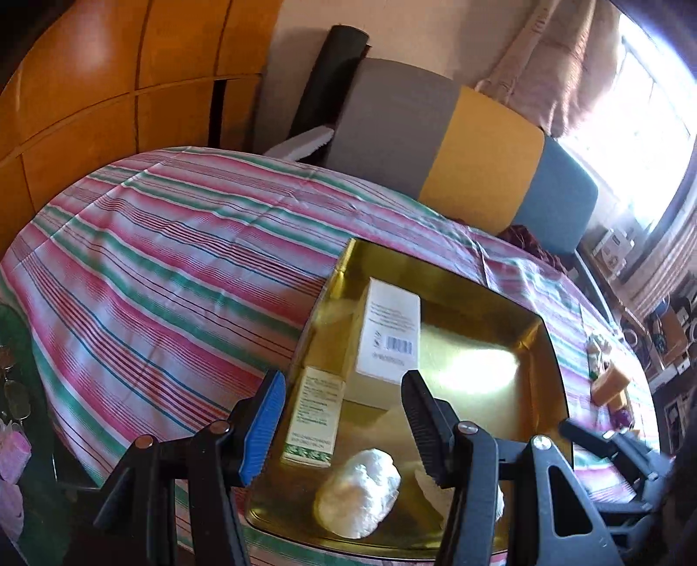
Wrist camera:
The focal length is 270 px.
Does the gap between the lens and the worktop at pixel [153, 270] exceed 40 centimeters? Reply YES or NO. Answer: NO
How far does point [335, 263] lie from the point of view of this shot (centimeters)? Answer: About 33 centimeters
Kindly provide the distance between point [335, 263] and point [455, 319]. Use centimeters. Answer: About 16 centimeters
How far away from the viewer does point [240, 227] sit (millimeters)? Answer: About 328 millimeters
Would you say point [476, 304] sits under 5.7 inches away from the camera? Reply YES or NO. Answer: NO
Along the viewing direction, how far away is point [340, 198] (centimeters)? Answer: About 43 centimeters
